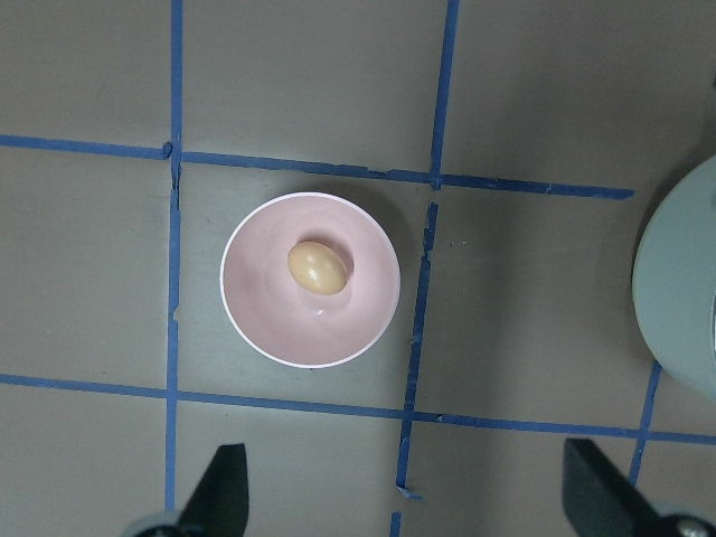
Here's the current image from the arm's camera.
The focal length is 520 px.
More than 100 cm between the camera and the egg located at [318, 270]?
Nope.
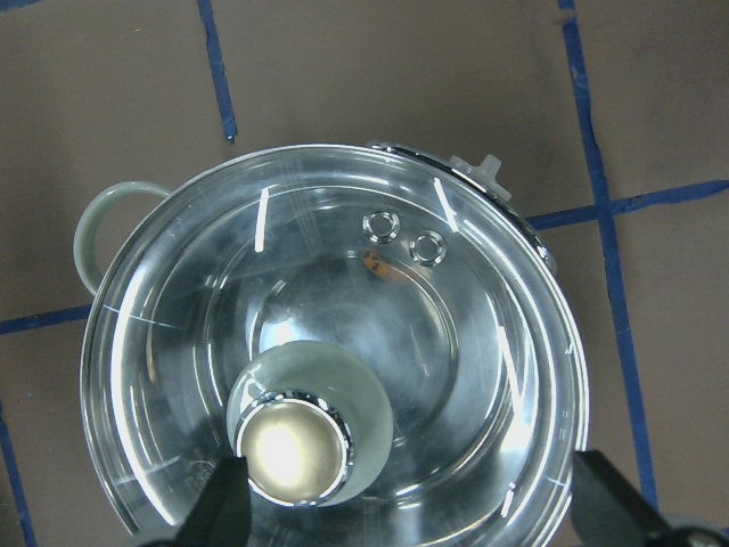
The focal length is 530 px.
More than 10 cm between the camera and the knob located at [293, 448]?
Yep.
